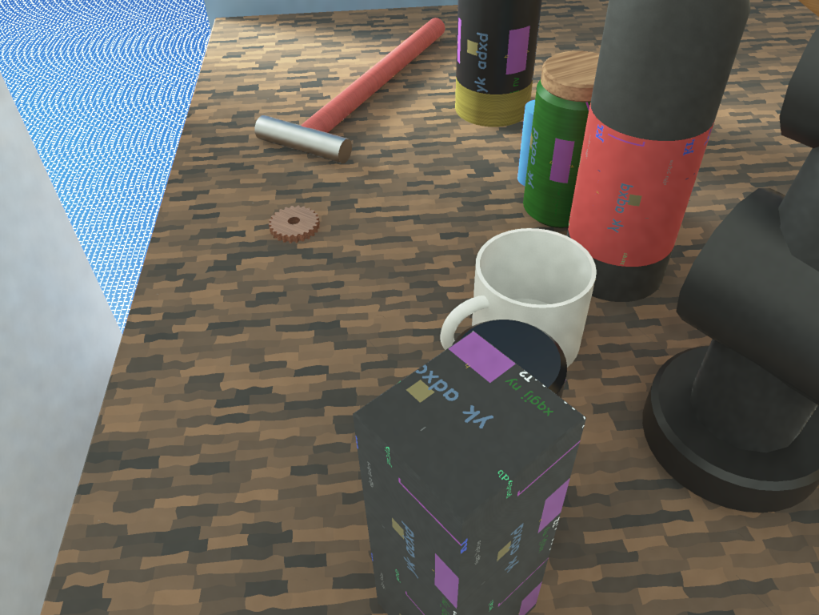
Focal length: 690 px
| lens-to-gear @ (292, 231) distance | 646 millimetres |
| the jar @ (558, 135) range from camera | 582 millimetres |
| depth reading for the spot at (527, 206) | 657 millimetres |
